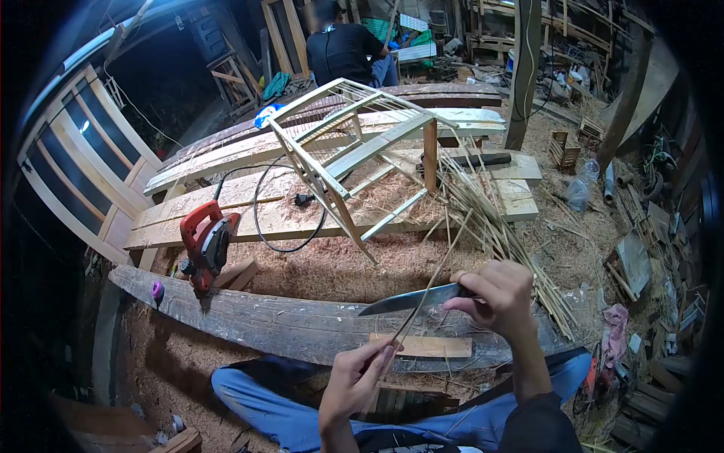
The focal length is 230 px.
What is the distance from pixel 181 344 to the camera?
98.6 cm

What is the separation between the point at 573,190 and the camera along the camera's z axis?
0.89m

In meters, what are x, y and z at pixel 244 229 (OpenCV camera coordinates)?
(-0.345, -0.002, 0.612)

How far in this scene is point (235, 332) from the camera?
0.44m

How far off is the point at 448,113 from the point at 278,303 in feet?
2.48

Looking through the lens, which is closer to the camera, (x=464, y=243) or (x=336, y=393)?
(x=336, y=393)

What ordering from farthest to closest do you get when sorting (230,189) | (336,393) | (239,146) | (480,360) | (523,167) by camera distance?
(239,146)
(230,189)
(523,167)
(480,360)
(336,393)

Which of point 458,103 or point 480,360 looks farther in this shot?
point 458,103

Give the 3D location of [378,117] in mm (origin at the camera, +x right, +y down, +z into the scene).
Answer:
(54, -387, 734)

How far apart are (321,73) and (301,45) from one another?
60.48 inches

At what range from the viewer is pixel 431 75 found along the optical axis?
180.6 cm

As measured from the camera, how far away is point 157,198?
1.04 m

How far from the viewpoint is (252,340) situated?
42.2 cm

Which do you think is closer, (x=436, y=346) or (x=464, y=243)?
(x=436, y=346)

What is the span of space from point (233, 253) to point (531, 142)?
205.5cm

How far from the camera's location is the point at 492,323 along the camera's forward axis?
23.7cm

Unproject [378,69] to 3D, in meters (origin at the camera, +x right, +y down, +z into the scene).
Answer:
(0.103, -1.064, 1.268)

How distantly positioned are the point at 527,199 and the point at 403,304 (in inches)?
18.40

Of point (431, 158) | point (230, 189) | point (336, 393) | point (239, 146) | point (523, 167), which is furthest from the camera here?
point (239, 146)

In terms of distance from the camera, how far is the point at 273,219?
2.004 ft

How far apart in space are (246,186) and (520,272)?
768 millimetres

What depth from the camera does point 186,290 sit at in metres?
0.53

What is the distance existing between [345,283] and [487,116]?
0.81 m
